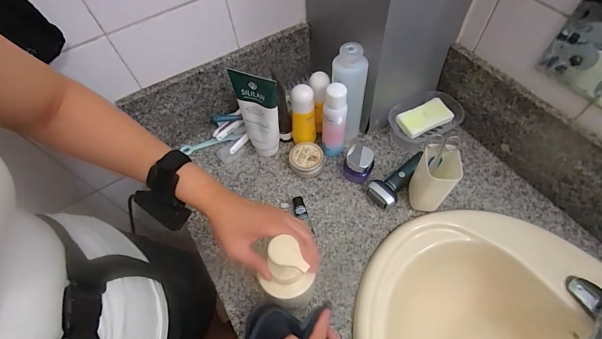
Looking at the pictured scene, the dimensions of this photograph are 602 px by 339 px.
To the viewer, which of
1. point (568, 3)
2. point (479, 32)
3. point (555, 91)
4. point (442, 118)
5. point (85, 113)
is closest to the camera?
point (85, 113)

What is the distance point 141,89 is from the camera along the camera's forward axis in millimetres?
557

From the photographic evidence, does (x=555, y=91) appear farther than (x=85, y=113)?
Yes

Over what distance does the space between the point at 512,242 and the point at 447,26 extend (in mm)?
444

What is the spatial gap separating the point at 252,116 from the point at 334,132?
0.514ft

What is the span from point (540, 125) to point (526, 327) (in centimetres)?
33.8

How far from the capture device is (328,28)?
734 millimetres

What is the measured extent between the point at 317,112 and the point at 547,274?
0.475 m

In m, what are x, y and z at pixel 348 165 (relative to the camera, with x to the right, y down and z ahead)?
(0.088, -0.008, 0.580)

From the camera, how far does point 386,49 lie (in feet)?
2.391

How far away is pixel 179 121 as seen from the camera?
2.097 feet

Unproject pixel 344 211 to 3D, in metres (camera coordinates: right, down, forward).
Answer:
(0.082, 0.079, 0.581)

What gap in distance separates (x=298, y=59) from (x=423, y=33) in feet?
0.915

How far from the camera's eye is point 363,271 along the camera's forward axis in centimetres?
52.4

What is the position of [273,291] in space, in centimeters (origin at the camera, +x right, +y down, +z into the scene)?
(-3.5, 15.3, 38.9)

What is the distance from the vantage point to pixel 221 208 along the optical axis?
379 millimetres

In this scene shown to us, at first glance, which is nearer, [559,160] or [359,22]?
[559,160]

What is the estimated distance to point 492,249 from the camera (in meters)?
0.526

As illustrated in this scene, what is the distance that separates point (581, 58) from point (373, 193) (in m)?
0.358

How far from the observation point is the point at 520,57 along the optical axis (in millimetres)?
513

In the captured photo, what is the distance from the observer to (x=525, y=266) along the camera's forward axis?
0.503m

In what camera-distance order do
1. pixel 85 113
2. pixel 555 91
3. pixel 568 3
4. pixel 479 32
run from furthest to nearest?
pixel 479 32, pixel 555 91, pixel 568 3, pixel 85 113

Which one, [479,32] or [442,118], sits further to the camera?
[442,118]
